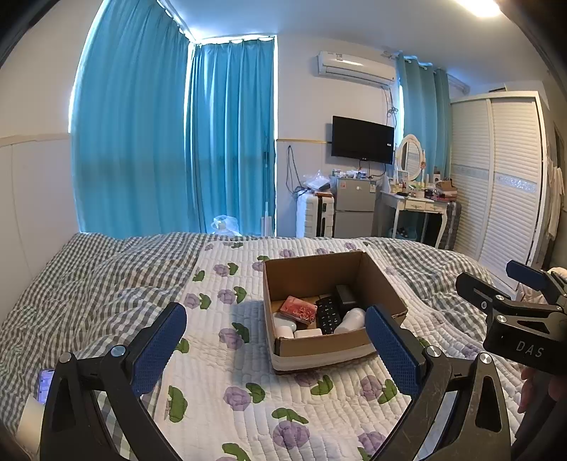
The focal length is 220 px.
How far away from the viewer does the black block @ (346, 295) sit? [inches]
16.3 in.
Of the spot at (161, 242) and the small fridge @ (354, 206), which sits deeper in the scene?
The small fridge @ (354, 206).
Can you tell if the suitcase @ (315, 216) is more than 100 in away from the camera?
No.
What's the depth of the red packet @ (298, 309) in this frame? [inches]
15.9 in.
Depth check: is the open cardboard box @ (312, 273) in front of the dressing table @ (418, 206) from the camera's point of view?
Yes.
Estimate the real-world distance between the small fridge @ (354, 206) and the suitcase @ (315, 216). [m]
0.393 m.
